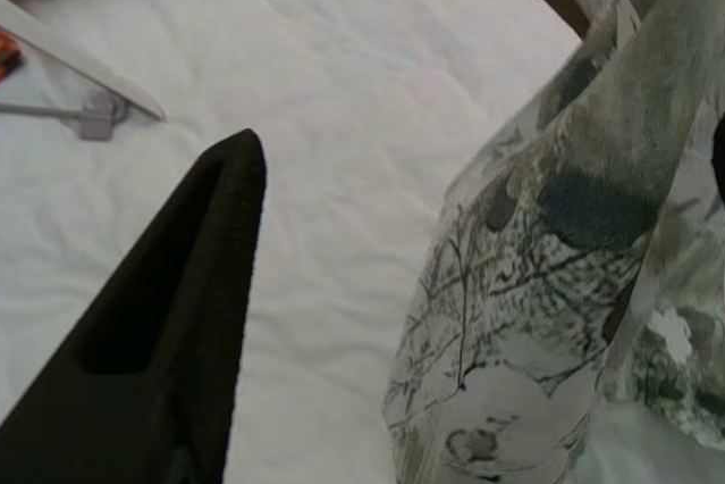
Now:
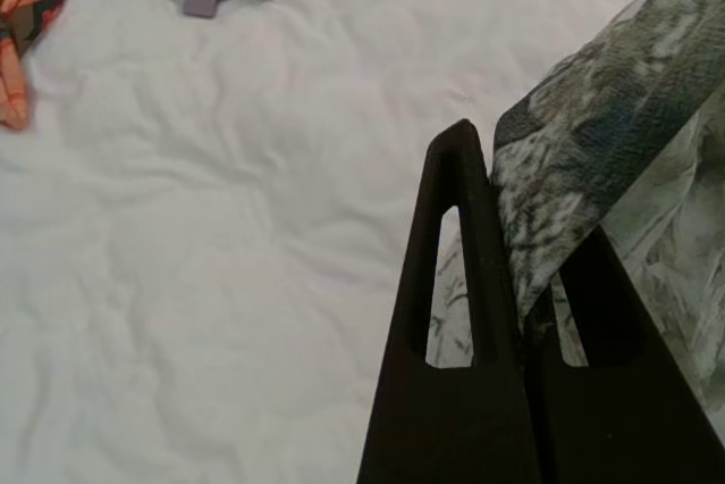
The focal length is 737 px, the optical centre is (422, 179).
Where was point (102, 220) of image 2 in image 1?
[2, 341]
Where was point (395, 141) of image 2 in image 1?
[285, 244]
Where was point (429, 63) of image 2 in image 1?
[313, 169]
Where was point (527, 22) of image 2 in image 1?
[401, 126]
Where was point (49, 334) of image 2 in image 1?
out of view
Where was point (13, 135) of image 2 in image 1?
out of view
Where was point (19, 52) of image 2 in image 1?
out of view
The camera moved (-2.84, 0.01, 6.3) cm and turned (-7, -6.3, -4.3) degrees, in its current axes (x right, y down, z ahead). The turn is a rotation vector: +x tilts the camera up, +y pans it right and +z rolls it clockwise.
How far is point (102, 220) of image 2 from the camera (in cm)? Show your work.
In image 1: (2, 341)
Lens distortion: small
With the camera's turn undone = (2, 341) rotated by (7, 6.3, 4.3) degrees = (102, 216)
Shift in y = 216 − 220 = -4 px, too small to triangulate
Depth ≈ 53.8 cm
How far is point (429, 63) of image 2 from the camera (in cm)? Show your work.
In image 1: (313, 169)
Lens distortion: small
With the camera's turn undone = (313, 169) rotated by (7, 6.3, 4.3) degrees = (399, 74)
Shift in x = 399 − 429 = -30 px
Pixels from centre = 399 − 422 = -23 px
Depth = (focal length × move right − pixels from centre × move ahead) ÷ shift = (737 × (-2.84) − (-23) × 6.3) ÷ (-30) = (-2093.08 − (-144.9)) ÷ (-30) = -1948.18 ÷ (-30) = 64.9 cm
